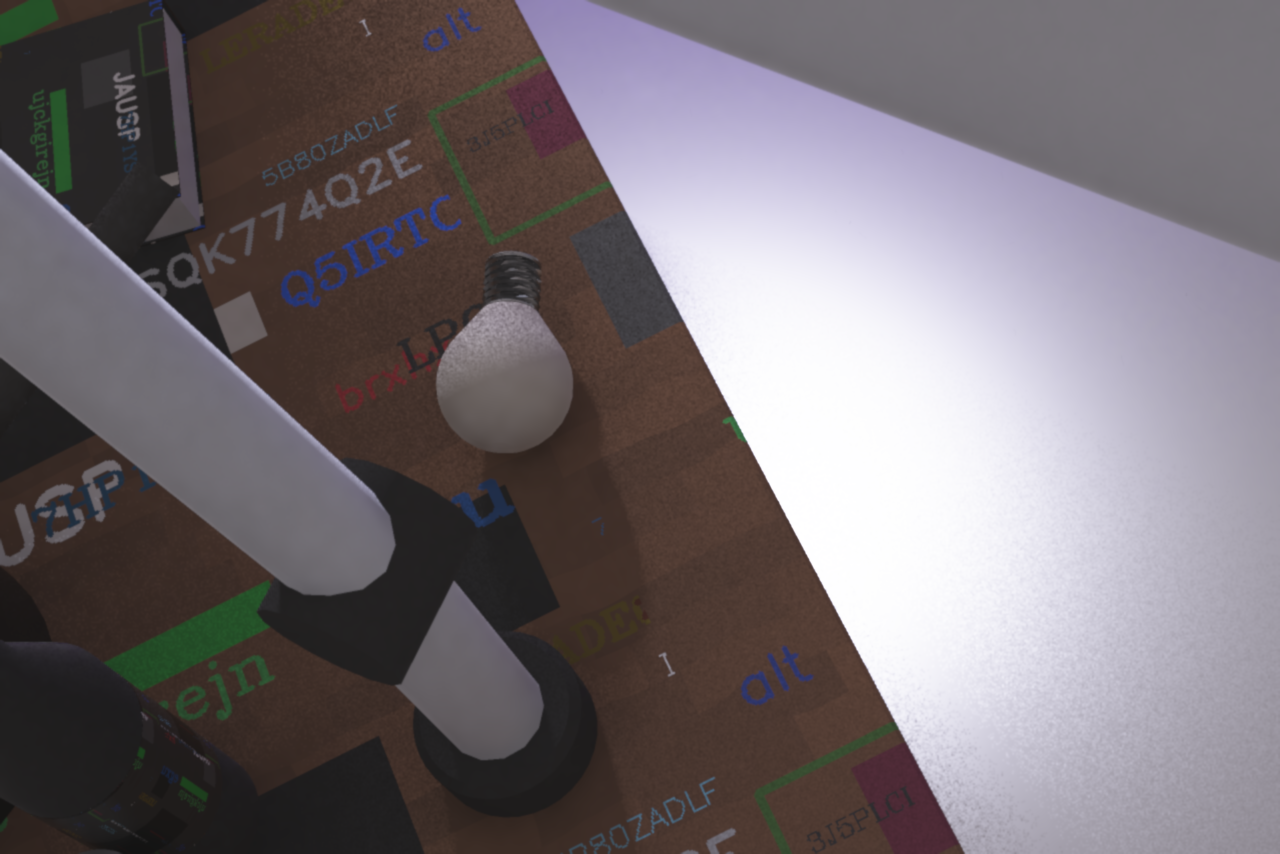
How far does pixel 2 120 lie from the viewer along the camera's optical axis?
103.8 cm

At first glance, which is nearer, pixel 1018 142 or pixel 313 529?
pixel 1018 142

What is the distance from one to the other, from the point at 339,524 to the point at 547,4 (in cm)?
162.8

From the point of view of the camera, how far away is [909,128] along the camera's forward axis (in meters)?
2.052

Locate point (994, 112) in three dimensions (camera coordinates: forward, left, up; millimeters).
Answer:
(258, -43, 38)

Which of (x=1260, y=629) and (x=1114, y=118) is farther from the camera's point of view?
(x=1260, y=629)

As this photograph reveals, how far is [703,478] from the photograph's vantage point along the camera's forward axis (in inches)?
35.53

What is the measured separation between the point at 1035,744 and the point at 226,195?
985 millimetres

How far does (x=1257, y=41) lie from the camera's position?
0.244 m

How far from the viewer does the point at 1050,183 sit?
1991mm

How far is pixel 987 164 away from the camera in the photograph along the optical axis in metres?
2.015

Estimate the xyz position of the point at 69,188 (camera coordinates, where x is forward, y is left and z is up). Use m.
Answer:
(1.010, 0.273, 0.114)

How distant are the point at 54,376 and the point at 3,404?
328mm

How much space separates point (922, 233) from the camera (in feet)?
6.555

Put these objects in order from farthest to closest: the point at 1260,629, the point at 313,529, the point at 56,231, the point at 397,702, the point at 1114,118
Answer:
the point at 1260,629 > the point at 397,702 > the point at 313,529 > the point at 56,231 > the point at 1114,118

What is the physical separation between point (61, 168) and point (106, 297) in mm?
483

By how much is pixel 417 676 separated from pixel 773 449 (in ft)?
3.972

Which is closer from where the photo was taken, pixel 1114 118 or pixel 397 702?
pixel 1114 118

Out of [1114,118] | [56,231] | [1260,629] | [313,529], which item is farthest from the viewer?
[1260,629]

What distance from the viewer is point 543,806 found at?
847 millimetres

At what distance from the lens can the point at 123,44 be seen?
1.042 metres

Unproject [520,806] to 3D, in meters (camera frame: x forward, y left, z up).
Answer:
(0.840, 0.048, -0.151)

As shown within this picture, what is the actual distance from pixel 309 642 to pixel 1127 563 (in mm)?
1228
